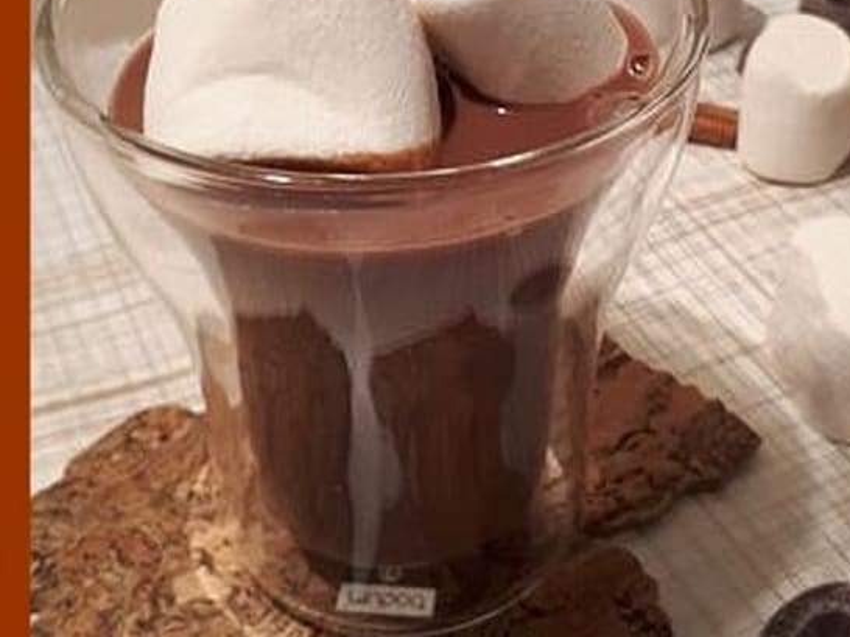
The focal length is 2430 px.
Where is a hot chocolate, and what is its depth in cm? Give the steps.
Position in the image: (408, 358)
Edges: (319, 606), (623, 13)
Apparent span = sqrt((623 - 319)^2 + (606 - 13)^2) = 666 px
Physical span: about 9.0 cm
Depth = focal length * physical span / apparent span = 2430 * 9.0 / 666 = 32.8 cm
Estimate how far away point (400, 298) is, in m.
0.310
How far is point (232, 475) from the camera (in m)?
0.355
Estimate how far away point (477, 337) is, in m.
0.321
